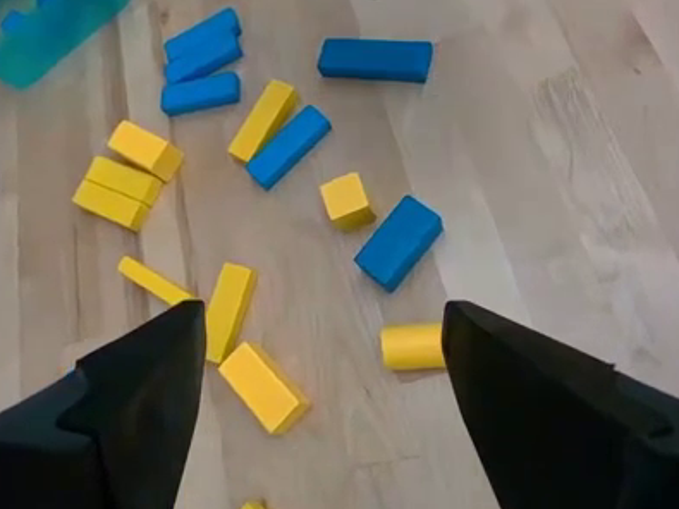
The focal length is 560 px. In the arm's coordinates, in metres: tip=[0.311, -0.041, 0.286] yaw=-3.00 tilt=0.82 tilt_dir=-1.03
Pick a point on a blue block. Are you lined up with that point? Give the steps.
Blue block: pixel (408, 231)
Going straight down, the gripper lands at: (468, 407)
Offset right in the picture ≈ -0.023 m
Offset up in the picture ≈ 0.114 m
Picture right, in the arm's axes = (cos(yaw), sin(yaw)) = (cos(-3.00), sin(-3.00)) = (-0.990, -0.141)
Picture up, in the arm's axes = (-sin(yaw), cos(yaw)) = (0.141, -0.990)
Move = offset right · picture right + offset up · picture up = -0.023 · (-0.990, -0.141) + 0.114 · (0.141, -0.990) = (0.039, -0.110) m
Goal = tip + move = (0.311, -0.041) + (0.039, -0.110) = (0.350, -0.151) m
Length of the move = √(0.039² + (-0.110)²) = 0.117 m
Lined up (within 0.02 m)? 0.117 ≥ 0.02, so no
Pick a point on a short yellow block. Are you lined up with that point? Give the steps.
Short yellow block: pixel (141, 147)
Going straight down, the gripper lands at: (468, 407)
Offset right in the picture ≈ -0.245 m
Offset up in the picture ≈ 0.223 m
Picture right, in the arm's axes = (cos(yaw), sin(yaw)) = (cos(-3.00), sin(-3.00)) = (-0.990, -0.141)
Picture up, in the arm's axes = (-sin(yaw), cos(yaw)) = (0.141, -0.990)
Move = offset right · picture right + offset up · picture up = -0.245 · (-0.990, -0.141) + 0.223 · (0.141, -0.990) = (0.274, -0.186) m
Goal = tip + move = (0.311, -0.041) + (0.274, -0.186) = (0.585, -0.227) m
Length of the move = √(0.274² + (-0.186)²) = 0.331 m
Lined up (within 0.02 m)? 0.331 ≥ 0.02, so no
